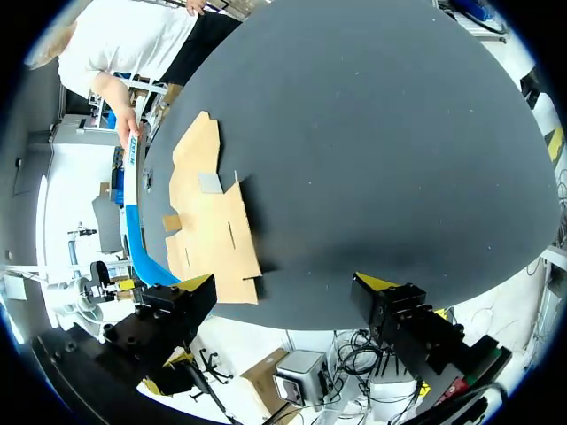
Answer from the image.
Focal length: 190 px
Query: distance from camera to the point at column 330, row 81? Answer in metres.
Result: 0.181 m, roughly.
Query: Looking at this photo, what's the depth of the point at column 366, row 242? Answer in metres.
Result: 0.166 m, roughly.
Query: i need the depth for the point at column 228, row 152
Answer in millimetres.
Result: The camera is 290 mm from the point at column 228, row 152.
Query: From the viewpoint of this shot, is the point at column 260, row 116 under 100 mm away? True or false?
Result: false
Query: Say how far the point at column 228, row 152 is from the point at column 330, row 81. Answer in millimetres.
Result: Approximately 195 mm.
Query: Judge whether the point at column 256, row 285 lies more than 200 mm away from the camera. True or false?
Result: true
